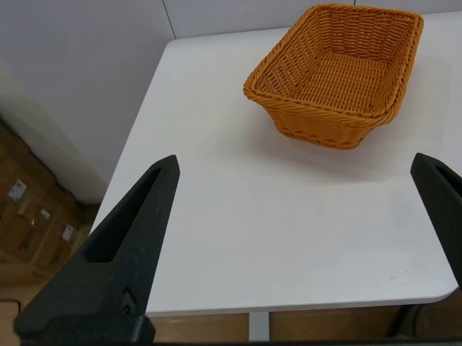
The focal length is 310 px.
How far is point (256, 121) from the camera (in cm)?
48.6
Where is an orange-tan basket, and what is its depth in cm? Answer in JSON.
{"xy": [337, 72], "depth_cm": 54.0}
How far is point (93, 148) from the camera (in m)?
0.953
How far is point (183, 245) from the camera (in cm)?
36.1
